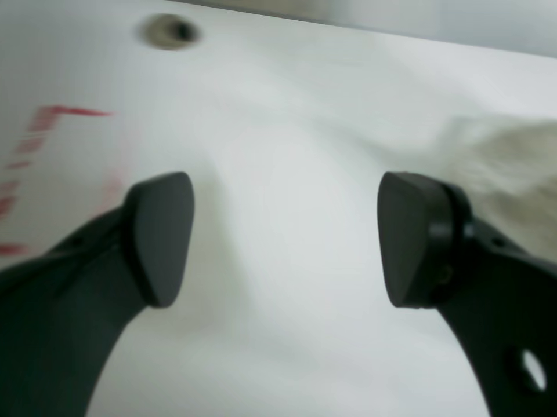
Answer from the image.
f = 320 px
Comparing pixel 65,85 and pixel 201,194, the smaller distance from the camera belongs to pixel 201,194.
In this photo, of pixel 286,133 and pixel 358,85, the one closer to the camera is pixel 286,133.
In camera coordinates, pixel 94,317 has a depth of 7.1 centimeters.
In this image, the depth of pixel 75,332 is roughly 6.7 centimeters.
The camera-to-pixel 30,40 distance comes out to 38.8 centimeters.
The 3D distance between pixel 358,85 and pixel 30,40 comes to 39.6 centimeters.
